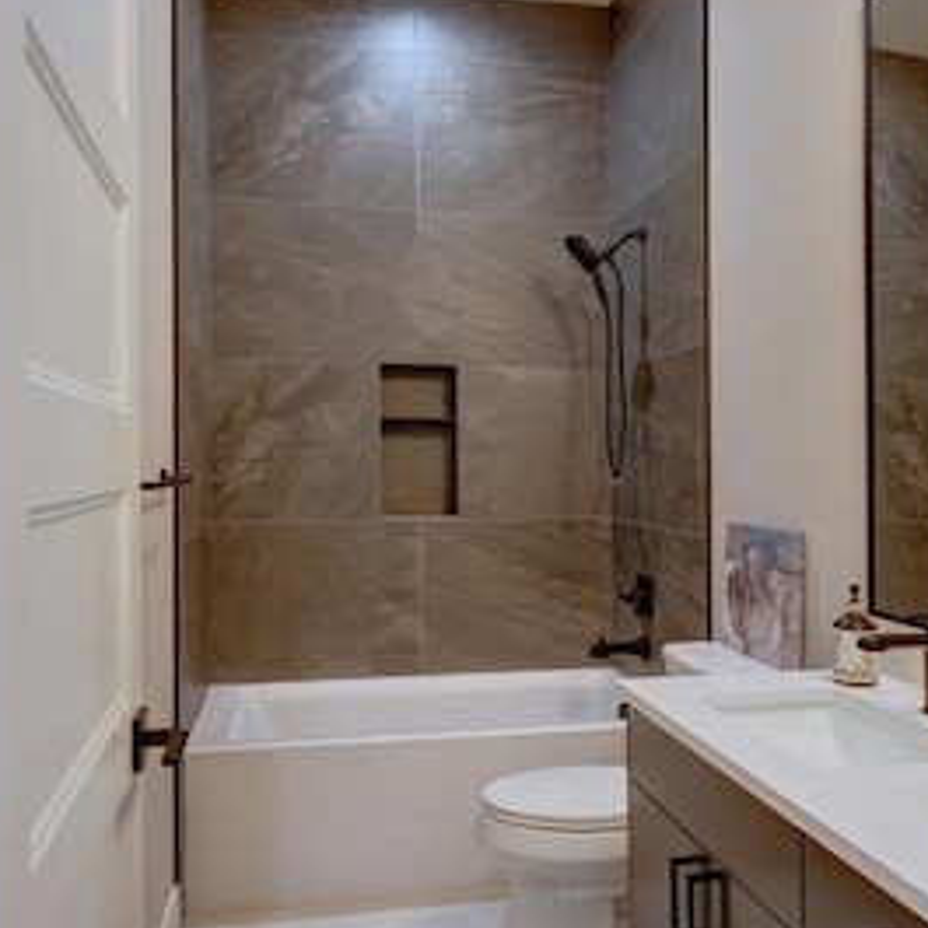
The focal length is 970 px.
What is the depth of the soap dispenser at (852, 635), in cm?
186.7
